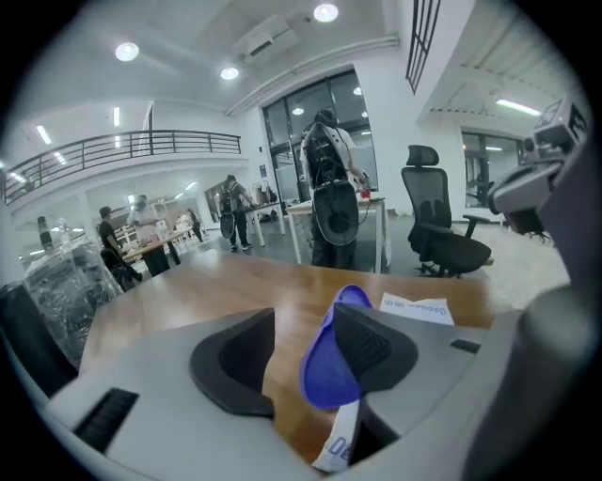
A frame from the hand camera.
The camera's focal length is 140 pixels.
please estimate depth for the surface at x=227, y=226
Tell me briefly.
Looks like 2.4 m.

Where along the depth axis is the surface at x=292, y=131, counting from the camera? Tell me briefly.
Estimated at 4.1 m.

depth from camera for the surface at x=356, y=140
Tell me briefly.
3.5 m, roughly.

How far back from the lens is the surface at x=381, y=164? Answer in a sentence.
I'd estimate 3.2 m.

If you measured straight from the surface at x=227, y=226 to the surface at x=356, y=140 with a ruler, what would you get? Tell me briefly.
4.1 m

